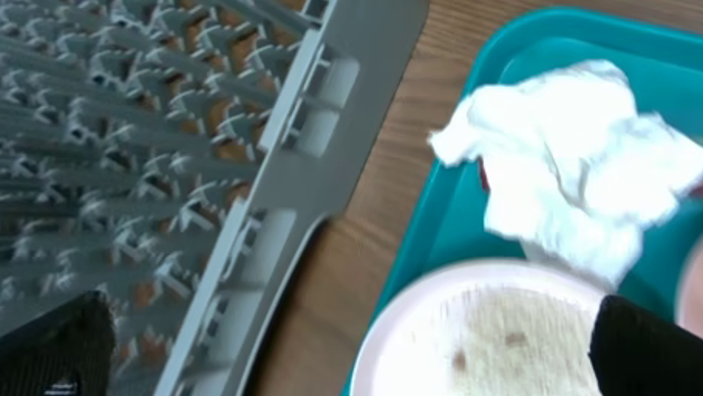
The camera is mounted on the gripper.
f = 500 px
**Question:** What is the forward (approach-axis) distance from the jaw tips to the white napkin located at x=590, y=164? Tell me briefly.
**Answer:** 15.1 cm or so.

**Question:** Does the TCP fall short of the grey dish rack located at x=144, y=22 after 30 cm along its heading?
**Answer:** yes

**Question:** Which way is the white napkin from the gripper, left or right? Tell me briefly.
**Answer:** Should be right.

**Question:** right shift needed to reach the grey dish rack?
**Answer:** no

